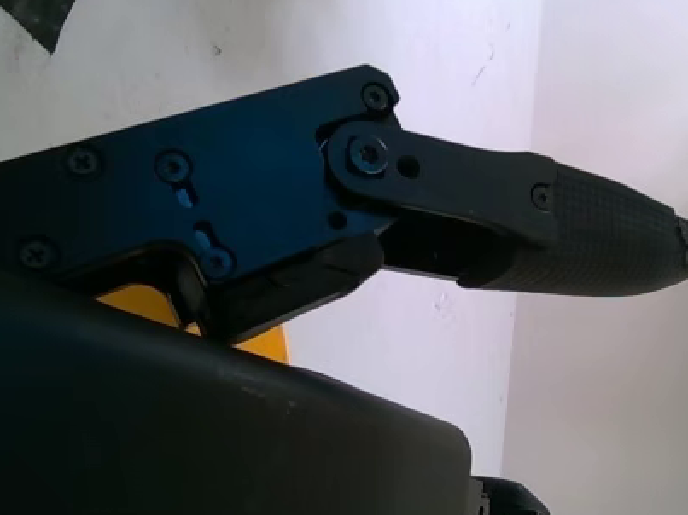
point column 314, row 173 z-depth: 3.4 inches.
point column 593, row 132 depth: 39.7 inches.
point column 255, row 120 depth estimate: 3.4 inches.
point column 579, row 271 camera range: 3.9 inches.
